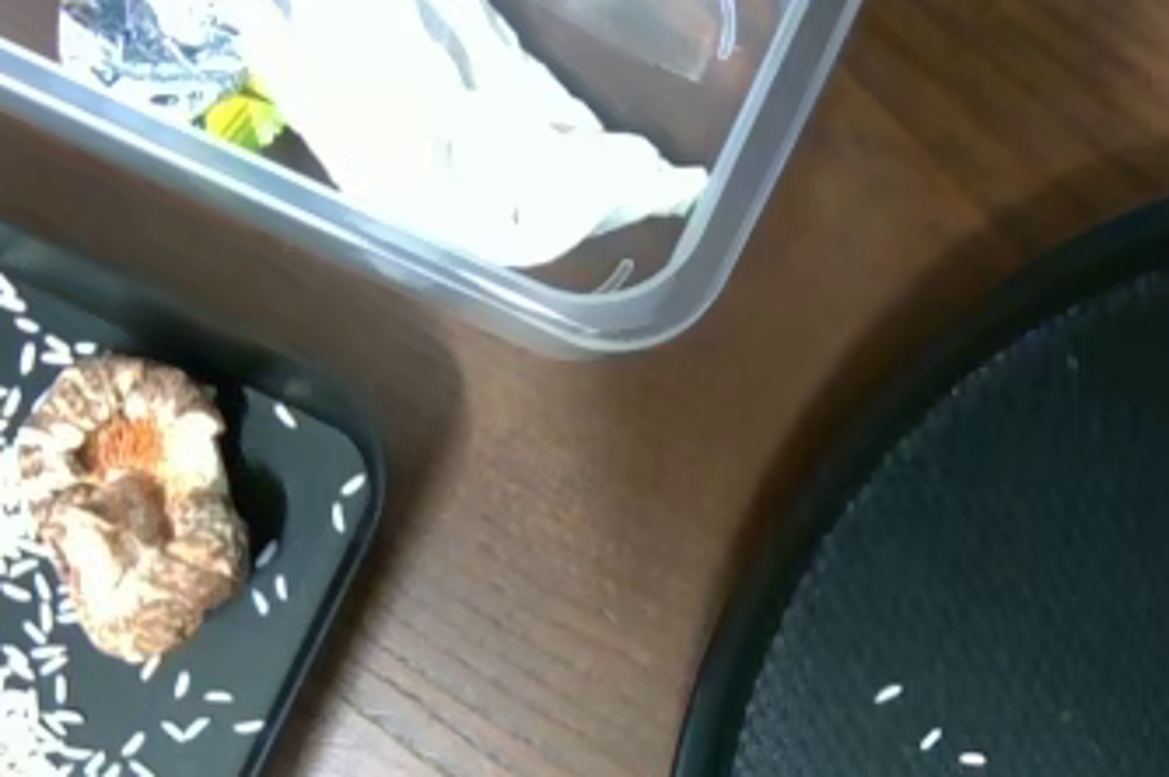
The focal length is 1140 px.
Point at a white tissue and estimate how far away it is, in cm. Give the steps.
Position in the image: (467, 152)
Opposite edges: (368, 211), (513, 31)
Size in pixels = √((513 - 368)² + (211 - 31)²) = 231 px
Real size ≈ 5.1 cm
Depth = focal length × real size / size in pixels = 1140 × 5.1 / 231 = 25.2 cm
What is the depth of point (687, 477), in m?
0.276
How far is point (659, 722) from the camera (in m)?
0.275
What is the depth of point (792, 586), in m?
0.273
